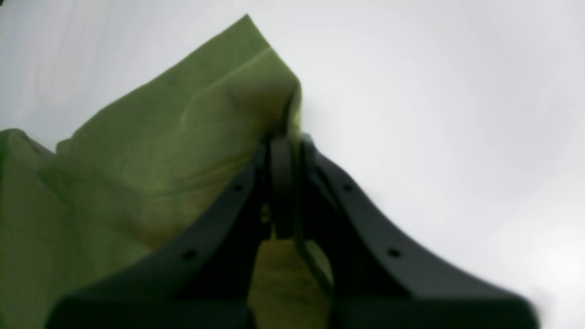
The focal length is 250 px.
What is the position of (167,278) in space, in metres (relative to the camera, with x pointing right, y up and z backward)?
(-0.026, -0.023, -0.052)

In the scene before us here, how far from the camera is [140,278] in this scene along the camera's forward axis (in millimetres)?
52

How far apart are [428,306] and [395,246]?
0.020 m

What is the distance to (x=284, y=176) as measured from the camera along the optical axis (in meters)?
0.091

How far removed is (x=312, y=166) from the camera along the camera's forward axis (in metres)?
0.090

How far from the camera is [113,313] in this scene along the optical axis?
0.133 ft

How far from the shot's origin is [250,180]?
0.275 feet

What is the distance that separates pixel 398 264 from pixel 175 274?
0.048 m

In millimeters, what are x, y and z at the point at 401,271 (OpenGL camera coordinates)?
(23, -23, -53)

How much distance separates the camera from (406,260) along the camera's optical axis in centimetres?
5.6

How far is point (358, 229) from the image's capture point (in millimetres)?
64

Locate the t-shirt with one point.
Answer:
(160, 160)

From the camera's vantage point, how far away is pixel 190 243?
0.199ft
